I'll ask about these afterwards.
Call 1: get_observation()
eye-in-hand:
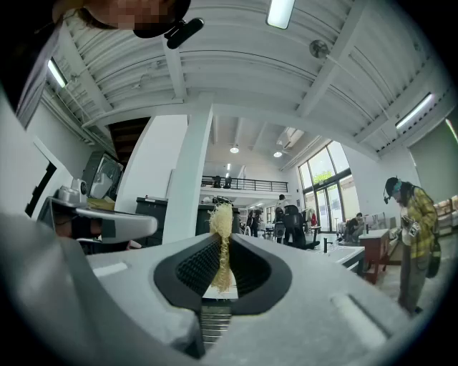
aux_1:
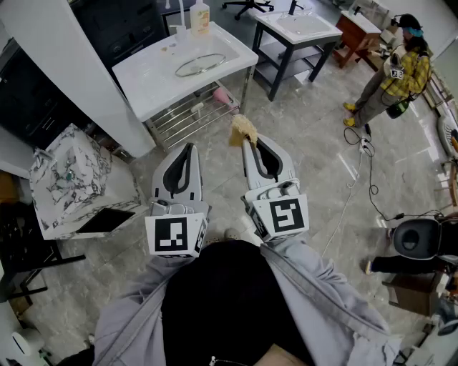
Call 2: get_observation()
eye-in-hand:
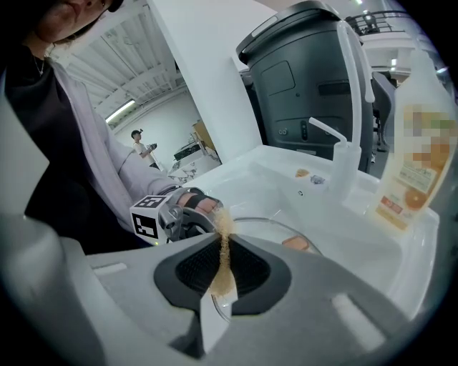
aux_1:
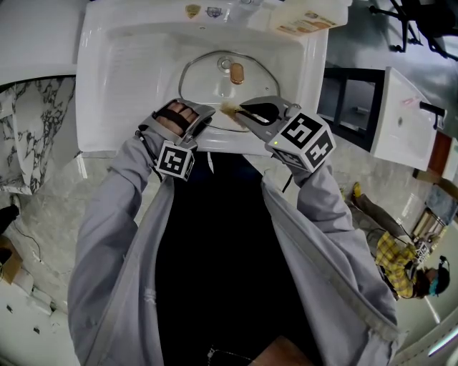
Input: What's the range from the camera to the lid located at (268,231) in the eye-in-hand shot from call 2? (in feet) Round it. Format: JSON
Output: {"answer_ft": 1}
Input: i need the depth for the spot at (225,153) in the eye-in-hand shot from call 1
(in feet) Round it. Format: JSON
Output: {"answer_ft": 21}
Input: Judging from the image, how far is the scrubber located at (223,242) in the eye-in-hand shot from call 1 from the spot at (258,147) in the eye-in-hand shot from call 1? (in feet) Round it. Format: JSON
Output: {"answer_ft": 22}
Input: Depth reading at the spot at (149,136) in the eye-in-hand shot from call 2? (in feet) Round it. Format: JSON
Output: {"answer_ft": 9}
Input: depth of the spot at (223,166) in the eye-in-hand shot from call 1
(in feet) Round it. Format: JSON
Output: {"answer_ft": 22}
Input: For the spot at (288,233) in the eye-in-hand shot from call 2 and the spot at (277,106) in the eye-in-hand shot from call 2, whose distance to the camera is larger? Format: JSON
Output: {"answer": "spot at (277,106) in the eye-in-hand shot from call 2"}
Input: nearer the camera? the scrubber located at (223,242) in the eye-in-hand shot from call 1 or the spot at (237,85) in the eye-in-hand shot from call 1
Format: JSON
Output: {"answer": "scrubber located at (223,242) in the eye-in-hand shot from call 1"}
